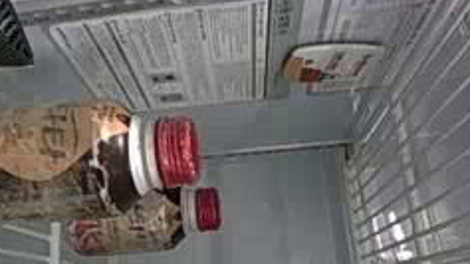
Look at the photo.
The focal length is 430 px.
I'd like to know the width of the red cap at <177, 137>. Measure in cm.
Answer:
2.0 centimeters
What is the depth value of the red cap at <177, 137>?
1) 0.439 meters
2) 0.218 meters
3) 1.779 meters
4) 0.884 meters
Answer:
2) 0.218 meters
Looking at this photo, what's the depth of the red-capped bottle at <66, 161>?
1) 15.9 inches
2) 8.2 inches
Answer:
2) 8.2 inches
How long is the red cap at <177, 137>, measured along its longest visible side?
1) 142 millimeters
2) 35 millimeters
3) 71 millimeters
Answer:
2) 35 millimeters
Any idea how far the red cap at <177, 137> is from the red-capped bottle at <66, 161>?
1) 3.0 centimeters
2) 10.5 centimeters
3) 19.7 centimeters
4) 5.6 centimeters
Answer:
4) 5.6 centimeters
